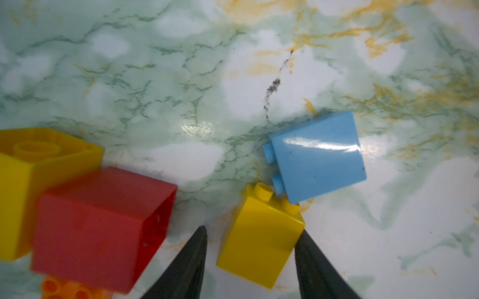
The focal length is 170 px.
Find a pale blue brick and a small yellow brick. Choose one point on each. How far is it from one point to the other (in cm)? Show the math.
Pale blue brick: pixel (316, 157), depth ≈ 7.7 cm
Small yellow brick: pixel (258, 241), depth ≈ 8.0 cm
Gap across the image ≈ 4.6 cm
Depth gap = 8.0 - 7.7 = 0.3 cm
Distance = √(gap across the image² + depth gap²) = √(4.6² + 0.3²) = 4.6 cm
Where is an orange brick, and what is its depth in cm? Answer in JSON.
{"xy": [65, 289], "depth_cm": 8.8}
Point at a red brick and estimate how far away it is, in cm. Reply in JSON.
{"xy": [101, 224], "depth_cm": 6.6}
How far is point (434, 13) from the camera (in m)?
0.085
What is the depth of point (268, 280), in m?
0.083
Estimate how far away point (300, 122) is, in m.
0.091
